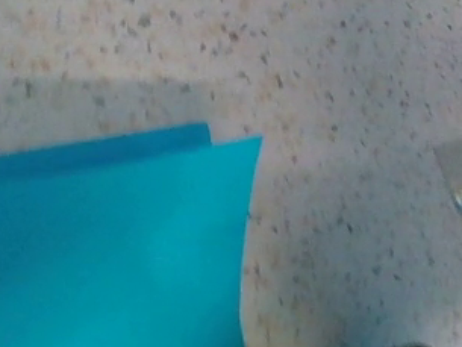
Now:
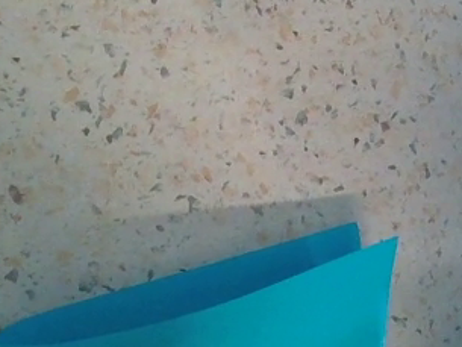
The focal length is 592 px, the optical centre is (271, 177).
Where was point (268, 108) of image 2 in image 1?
[109, 9]
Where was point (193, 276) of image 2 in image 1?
[31, 155]
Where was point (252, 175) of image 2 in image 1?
[92, 68]
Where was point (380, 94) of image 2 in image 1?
[228, 7]
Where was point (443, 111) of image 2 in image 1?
[295, 28]
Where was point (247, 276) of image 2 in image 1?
[89, 161]
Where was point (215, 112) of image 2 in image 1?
[53, 7]
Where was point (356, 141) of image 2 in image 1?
[203, 47]
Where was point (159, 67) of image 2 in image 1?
out of view
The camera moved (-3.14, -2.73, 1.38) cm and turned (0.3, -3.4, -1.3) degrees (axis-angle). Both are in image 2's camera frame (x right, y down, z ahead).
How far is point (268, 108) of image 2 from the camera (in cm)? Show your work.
In image 1: (109, 9)
Lens distortion: small
Without the rotation = (109, 9) rotated by (-0.3, 3.4, 1.3) degrees = (150, 12)
Disparity in x = 150 - 268 = -118 px
Pixels from centre = 150 - 271 = -121 px
Depth = (focal length · move right - pixels from centre · move ahead) / disparity = (592 · (-3.14) - (-121) · 1.38) / (-118) = (-1858.88 - (-166.98)) / (-118) = -1691.9 / (-118) = 14.3 cm
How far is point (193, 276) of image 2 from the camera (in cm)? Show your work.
In image 1: (31, 155)
Lens distortion: small
Without the rotation = (31, 155) rotated by (-0.3, 3.4, 1.3) degrees = (72, 154)
Disparity in y = 154 - 276 = -122 px
Pixels from centre = 154 - 177 = -23 px
Depth = (focal length · move down - pixels from centre · move ahead) / disparity = (592 · (-2.73) - (-23) · 1.38) / (-122) = (-1616.16 - (-31.74)) / (-122) = -1584.42 / (-122) = 13.0 cm
